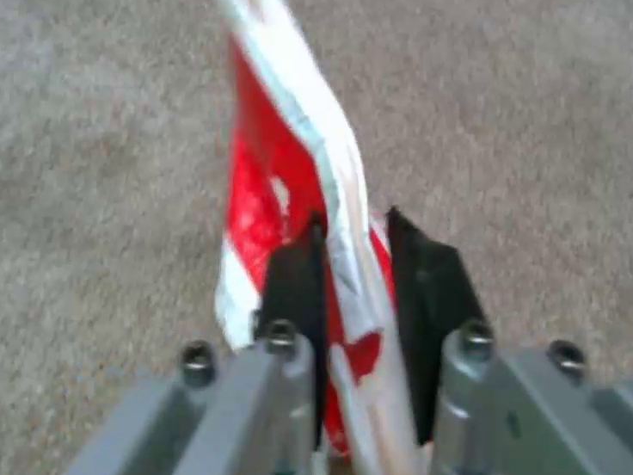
(1) In this picture, how far from the camera is pixel (371, 36)?
Solution: Pixel (371, 36) sits about 9.2 inches away.
(2) If you measured from the camera, would pixel (127, 119) or pixel (487, 77) be closer?
Solution: Pixel (127, 119) sits closer.
(3) Which is the more faraway one, pixel (271, 194) or pixel (453, 128)?
Solution: Pixel (453, 128), I'd say.
(4) How far away from the viewer does pixel (498, 36) sit?
Solution: It's 10.0 inches away.
(5) Would you say pixel (243, 248) sits under 3 inches away from the camera?
Solution: No
